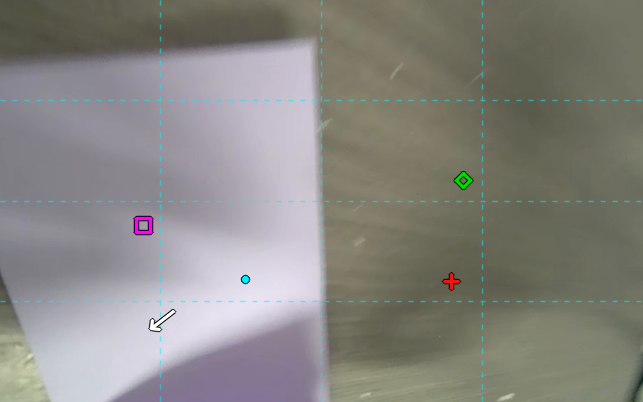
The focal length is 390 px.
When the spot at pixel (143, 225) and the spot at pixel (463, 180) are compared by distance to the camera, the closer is the spot at pixel (143, 225).
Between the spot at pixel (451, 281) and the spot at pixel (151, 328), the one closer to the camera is the spot at pixel (151, 328).
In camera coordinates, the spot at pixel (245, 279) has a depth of 0.143 m.
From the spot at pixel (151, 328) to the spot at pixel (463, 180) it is 0.166 m.
